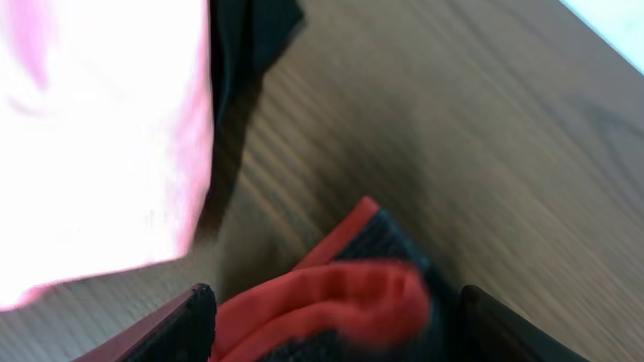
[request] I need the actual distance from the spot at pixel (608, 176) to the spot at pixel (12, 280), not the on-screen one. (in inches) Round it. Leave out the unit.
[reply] 13
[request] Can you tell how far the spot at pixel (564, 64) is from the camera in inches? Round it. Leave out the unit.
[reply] 11
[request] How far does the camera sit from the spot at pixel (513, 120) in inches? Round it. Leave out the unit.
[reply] 10
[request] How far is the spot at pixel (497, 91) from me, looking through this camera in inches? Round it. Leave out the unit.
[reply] 10
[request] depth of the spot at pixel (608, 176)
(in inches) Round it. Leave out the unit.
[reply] 10
